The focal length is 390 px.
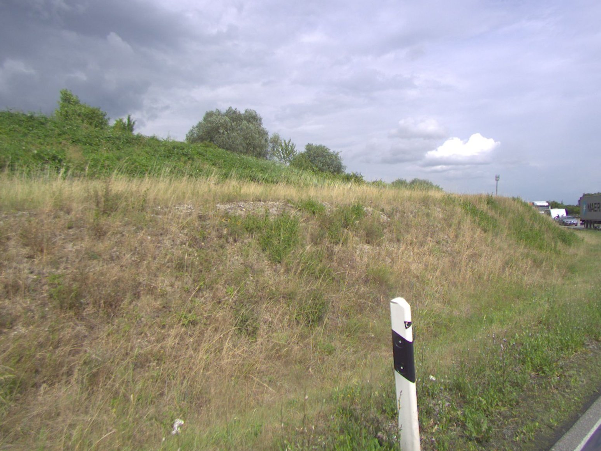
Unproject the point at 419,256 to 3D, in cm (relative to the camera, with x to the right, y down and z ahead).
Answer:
(301, 75, 970)

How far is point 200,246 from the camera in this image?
6639 millimetres

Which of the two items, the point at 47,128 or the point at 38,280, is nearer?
the point at 38,280

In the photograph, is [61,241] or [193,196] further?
[193,196]

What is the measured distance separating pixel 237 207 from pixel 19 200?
3.74 m

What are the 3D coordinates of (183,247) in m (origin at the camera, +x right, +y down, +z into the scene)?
(-1.94, 0.35, 6.48)

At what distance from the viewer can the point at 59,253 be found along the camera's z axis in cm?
542

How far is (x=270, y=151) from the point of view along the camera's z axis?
232 feet

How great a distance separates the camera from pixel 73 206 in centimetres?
631

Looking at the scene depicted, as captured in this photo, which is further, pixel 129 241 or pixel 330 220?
pixel 330 220

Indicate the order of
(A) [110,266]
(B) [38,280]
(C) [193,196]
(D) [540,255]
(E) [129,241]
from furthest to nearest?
(D) [540,255] > (C) [193,196] > (E) [129,241] > (A) [110,266] > (B) [38,280]

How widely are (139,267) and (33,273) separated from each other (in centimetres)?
125

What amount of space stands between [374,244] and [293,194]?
2679 millimetres

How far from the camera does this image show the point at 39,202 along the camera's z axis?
6.30 metres

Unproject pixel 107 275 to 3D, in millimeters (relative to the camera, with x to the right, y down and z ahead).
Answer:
(-2568, 634, 5249)

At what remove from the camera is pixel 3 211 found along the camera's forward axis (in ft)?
19.3

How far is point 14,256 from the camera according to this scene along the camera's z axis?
512 cm

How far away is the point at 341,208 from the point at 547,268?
770 cm

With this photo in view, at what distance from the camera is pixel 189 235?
676 centimetres

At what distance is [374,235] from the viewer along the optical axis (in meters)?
9.27

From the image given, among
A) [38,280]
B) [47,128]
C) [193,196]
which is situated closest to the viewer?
[38,280]

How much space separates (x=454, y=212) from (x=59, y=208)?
1285cm

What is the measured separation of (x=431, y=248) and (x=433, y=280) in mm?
1938
